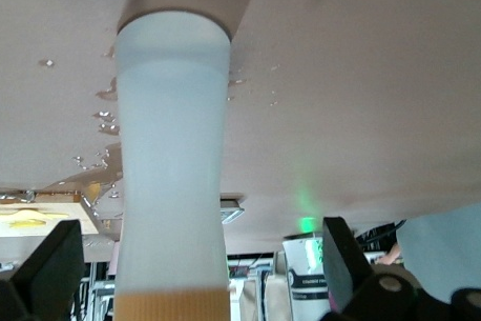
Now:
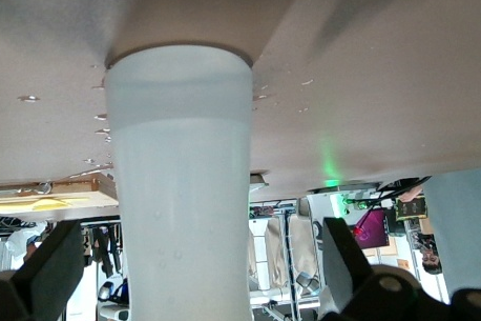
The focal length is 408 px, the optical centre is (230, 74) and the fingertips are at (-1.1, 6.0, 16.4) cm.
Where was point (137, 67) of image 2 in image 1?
[143, 30]
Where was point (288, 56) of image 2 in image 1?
[260, 31]
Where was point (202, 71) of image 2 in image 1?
[193, 39]
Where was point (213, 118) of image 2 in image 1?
[203, 66]
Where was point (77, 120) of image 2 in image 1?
[80, 98]
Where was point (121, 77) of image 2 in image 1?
[130, 35]
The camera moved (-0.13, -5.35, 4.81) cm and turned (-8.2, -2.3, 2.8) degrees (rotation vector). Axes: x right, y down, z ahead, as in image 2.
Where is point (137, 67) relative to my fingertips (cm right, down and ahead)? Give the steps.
Match in image 1: (143, 30)
Lens distortion: small
Without the rotation = (143, 30) rotated by (8.2, 2.3, -2.8) degrees = (155, -26)
Disparity in y = -26 - 67 = -93 px
Pixels from centre = -26 - 74 = -100 px
Depth = (focal length × move down - pixels from centre × move ahead) / disparity = (408 × (-5.35) - (-100) × 4.81) / (-93) = (-2182.8 - (-481)) / (-93) = -1701.8 / (-93) = 18.3 cm
Right of the camera = (x - centre x) × depth / focal length = (137 - 230) × 18.3 / 408 = -4.2 cm
Down from the camera = (y - centre y) × depth / focal length = (67 - 74) × 18.3 / 408 = -0.3 cm
From the fingertips = (right, down, depth) - fingertips = (-4.2, -0.3, 18.3) - (-1.1, 6.0, 16.4) = (-3.1, -6.3, 1.9) cm
Would closing now pinch that exact spot? no
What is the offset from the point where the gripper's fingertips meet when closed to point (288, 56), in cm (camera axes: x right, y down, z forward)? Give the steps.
Match in image 1: (260, 31)
Lens distortion: small
Without the rotation = (260, 31) rotated by (8.2, 2.3, -2.8) degrees = (274, -32)
Disparity in y = -32 - 56 = -88 px
Pixels from centre = -32 - 74 = -106 px
Depth = (focal length × move down - pixels from centre × move ahead) / disparity = (408 × (-5.35) - (-106) × 4.81) / (-88) = (-2182.8 - (-509.86)) / (-88) = -1672.94 / (-88) = 19.0 cm
Right of the camera = (x - centre x) × depth / focal length = (288 - 230) × 19.0 / 408 = 2.7 cm
Down from the camera = (y - centre y) × depth / focal length = (56 - 74) × 19.0 / 408 = -0.8 cm
From the fingertips = (right, down, depth) - fingertips = (2.7, -0.8, 19.0) - (-1.1, 6.0, 16.4) = (3.8, -6.8, 2.6) cm
Would closing now pinch that exact spot? no
